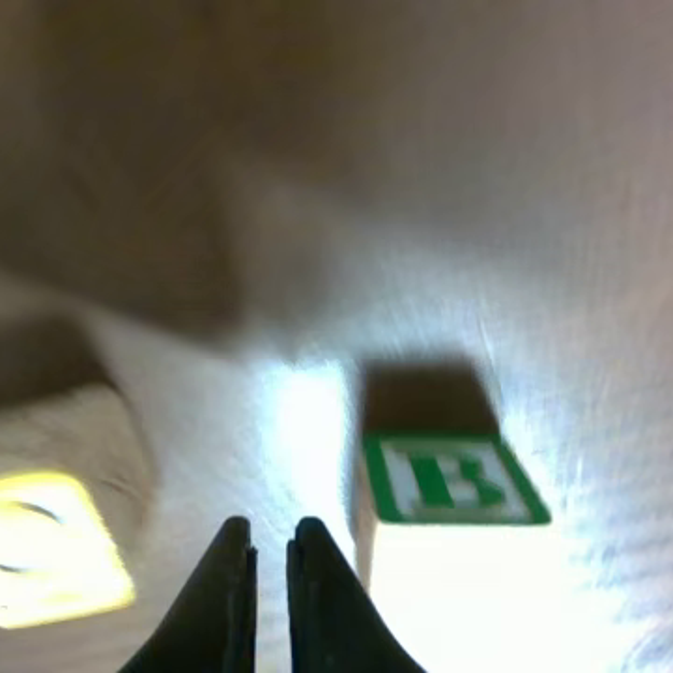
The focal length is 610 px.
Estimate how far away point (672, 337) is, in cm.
11.8
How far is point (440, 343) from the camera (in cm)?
12.0
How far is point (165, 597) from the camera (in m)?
0.148
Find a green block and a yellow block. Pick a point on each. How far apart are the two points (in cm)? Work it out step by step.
Green block: pixel (445, 477), depth: about 11.3 cm
Yellow block: pixel (14, 529), depth: about 10.4 cm
Difference across the image: about 7.7 cm
Depth difference = 11.3 - 10.4 = 0.9 cm
Straight-line distance = sqrt(difference across the image^2 + depth difference^2) = sqrt(7.7^2 + 0.9^2) = 7.8 cm
